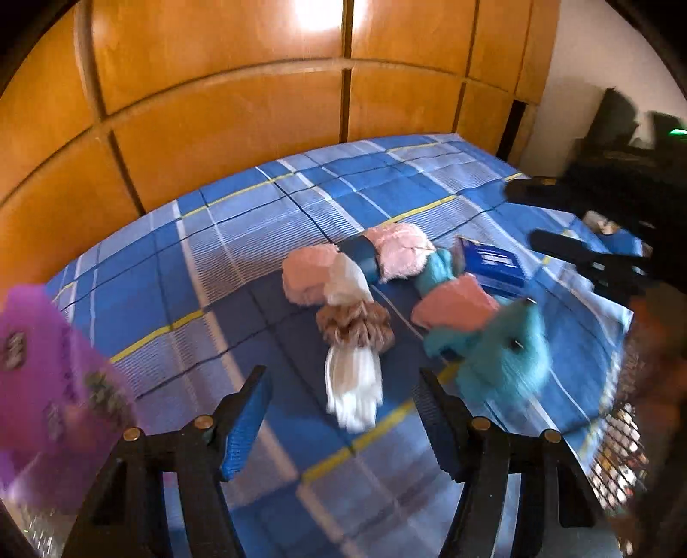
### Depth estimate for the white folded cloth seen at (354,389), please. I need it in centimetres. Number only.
16.0

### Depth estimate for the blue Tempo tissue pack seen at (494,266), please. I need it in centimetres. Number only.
21.2

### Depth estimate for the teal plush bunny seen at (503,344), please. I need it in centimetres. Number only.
13.9

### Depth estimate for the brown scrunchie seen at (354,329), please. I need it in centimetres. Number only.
16.5

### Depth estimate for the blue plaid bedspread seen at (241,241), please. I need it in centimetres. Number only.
25.5

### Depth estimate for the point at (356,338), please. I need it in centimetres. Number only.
16.3

